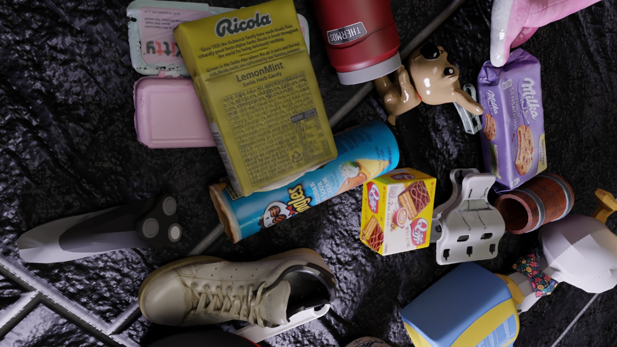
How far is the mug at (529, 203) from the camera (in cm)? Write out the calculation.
Edges: (502, 218), (570, 186)
Real size across the line of sight ≈ 12.5 cm
Size in pixels = √((570 − 502)² + (218 − 186)²) = 75 px
Focal length ≈ 440 px
Depth = focal length × real size ÷ size in pixels = 440 × 12.5 ÷ 75 = 73.3 cm
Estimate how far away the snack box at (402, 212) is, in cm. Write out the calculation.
Edges: (397, 168), (397, 253)
Real size across the line of sight ≈ 11.8 cm
Size in pixels = 253 − 168 = 85 px
Depth = focal length × real size ÷ size in pixels = 440 × 11.8 ÷ 85 = 61.1 cm
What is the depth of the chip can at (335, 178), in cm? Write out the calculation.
Edges: (218, 216), (394, 134)
Real size across the line of sight ≈ 23.4 cm
Size in pixels = √((394 − 218)² + (216 − 134)²) = 194 px
Depth = focal length × real size ÷ size in pixels = 440 × 23.4 ÷ 194 = 53.1 cm
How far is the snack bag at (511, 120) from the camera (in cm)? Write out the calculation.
Edges: (510, 53), (519, 186)
Real size across the line of sight ≈ 20.3 cm
Size in pixels = √((519 − 510)² + (186 − 53)²) = 133 px
Depth = focal length × real size ÷ size in pixels = 440 × 20.3 ÷ 133 = 67.2 cm
